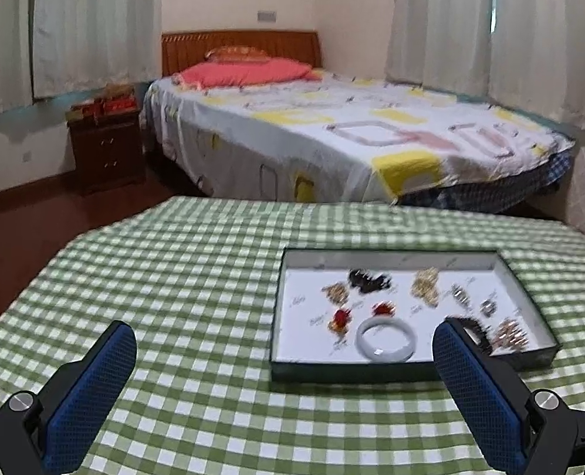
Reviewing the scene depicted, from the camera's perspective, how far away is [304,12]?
2.677m

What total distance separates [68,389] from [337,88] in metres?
2.085

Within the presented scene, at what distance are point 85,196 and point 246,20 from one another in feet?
5.887

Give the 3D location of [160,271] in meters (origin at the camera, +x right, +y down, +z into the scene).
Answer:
(-0.193, 0.050, 0.506)

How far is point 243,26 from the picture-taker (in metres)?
2.467

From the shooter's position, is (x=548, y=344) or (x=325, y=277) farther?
(x=325, y=277)

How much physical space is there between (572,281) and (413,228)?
320 mm

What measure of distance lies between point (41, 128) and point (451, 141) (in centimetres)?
239.5

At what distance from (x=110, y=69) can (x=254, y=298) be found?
7.425 ft

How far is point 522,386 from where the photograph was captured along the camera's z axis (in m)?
0.072

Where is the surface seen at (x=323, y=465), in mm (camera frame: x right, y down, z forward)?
(26, 193, 261)

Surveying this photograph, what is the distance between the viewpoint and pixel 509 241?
583 millimetres

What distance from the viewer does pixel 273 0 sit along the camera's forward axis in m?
2.490

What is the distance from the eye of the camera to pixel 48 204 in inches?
73.75

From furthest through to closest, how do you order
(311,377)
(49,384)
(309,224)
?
1. (309,224)
2. (311,377)
3. (49,384)

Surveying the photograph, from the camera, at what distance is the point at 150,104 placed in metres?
2.121

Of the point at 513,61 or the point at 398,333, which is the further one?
the point at 513,61

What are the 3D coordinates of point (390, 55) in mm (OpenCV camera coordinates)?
(674, -1234, 2180)

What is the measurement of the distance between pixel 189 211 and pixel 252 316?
33.8 centimetres

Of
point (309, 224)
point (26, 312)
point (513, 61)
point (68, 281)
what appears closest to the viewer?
point (26, 312)

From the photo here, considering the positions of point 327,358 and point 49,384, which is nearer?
point 49,384

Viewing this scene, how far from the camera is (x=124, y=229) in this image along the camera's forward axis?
0.611 metres

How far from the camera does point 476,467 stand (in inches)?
9.53
